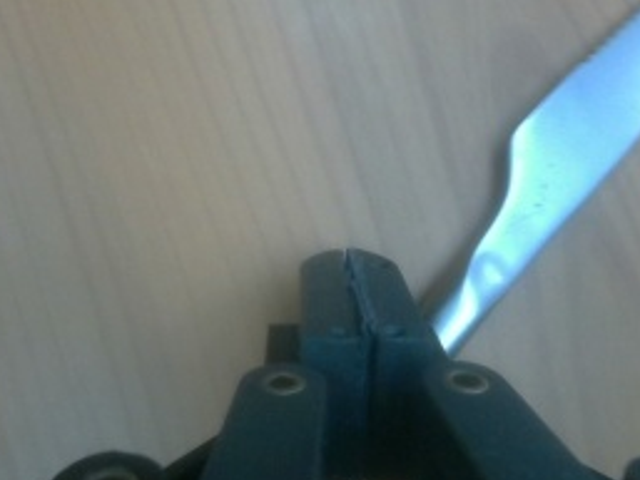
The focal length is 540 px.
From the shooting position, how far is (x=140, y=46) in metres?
0.115

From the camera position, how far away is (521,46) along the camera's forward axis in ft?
0.419

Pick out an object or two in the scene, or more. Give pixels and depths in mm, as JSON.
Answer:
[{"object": "shiny steel knife", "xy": [613, 118], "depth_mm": 131}]

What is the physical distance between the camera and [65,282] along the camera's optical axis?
0.366 feet

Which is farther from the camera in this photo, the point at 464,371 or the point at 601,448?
the point at 601,448

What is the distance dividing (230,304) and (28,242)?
0.144 feet

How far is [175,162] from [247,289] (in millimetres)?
32

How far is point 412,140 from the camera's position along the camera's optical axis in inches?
4.82

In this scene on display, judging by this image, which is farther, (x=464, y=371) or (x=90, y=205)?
(x=90, y=205)

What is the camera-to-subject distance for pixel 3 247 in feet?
0.357

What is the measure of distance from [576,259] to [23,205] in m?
0.123

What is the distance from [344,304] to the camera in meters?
0.083

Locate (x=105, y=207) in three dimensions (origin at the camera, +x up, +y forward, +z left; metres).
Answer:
(0.007, 0.113, 0.045)

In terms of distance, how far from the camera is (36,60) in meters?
0.111

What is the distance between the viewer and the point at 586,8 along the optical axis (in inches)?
5.16

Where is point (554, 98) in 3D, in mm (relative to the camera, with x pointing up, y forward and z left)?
(33, 129, -54)

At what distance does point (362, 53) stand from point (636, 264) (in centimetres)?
8.1

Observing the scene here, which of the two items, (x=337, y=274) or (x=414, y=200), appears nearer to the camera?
(x=337, y=274)
